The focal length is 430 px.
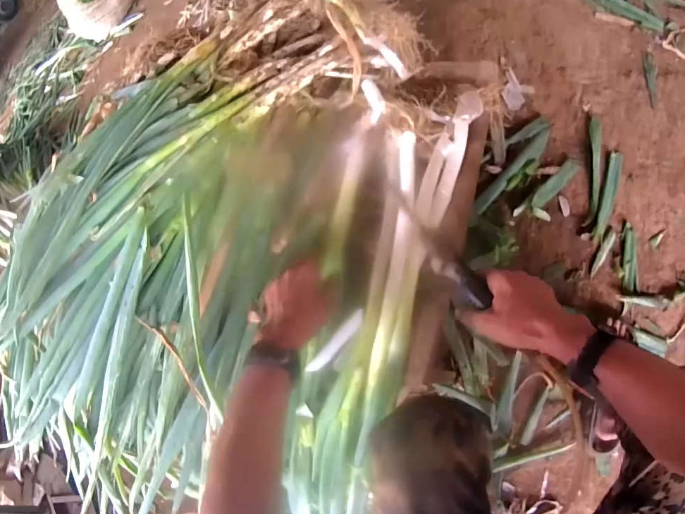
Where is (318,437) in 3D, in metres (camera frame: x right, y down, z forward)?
(-0.037, 0.250, 0.562)

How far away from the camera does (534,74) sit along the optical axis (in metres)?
0.955

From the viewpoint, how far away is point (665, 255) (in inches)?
28.93

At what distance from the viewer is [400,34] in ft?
2.094

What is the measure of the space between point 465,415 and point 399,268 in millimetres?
216

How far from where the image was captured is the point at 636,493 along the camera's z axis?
337 millimetres

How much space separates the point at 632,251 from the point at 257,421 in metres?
0.803

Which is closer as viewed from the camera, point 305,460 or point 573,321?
point 573,321

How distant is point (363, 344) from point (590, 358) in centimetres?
30.2

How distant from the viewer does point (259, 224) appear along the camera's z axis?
633 mm

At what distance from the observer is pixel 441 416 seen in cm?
40.9

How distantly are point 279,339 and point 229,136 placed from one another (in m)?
0.307

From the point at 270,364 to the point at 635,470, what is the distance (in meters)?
0.411

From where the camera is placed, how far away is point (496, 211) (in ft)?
2.957

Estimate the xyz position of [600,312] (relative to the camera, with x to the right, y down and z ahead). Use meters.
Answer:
(0.509, 0.124, 0.750)

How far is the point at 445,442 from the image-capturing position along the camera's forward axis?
40.9cm

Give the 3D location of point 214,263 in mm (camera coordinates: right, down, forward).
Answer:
(-186, 12, 611)

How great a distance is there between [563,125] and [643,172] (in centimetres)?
22.7

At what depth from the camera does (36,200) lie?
0.547 metres
